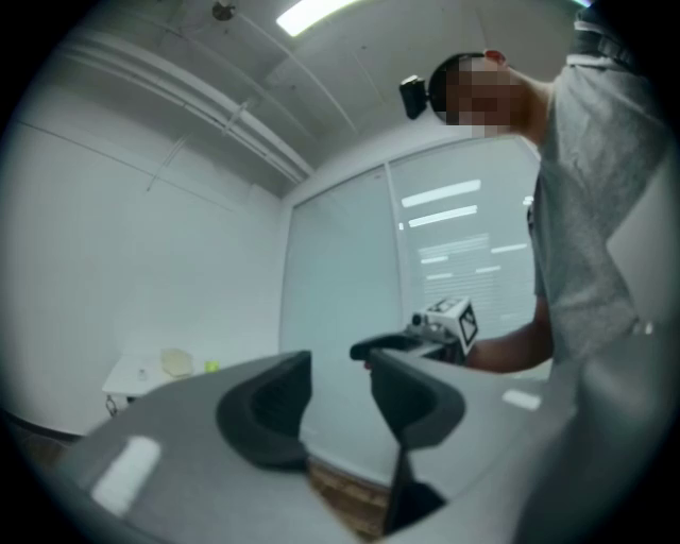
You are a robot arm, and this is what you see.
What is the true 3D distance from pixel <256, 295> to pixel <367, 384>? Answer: 1288 mm
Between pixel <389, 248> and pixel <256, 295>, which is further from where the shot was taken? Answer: pixel <256, 295>
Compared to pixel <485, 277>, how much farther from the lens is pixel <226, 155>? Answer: 658 mm
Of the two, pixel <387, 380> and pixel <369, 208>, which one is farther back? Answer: pixel <369, 208>
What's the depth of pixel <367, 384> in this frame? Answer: 866 mm
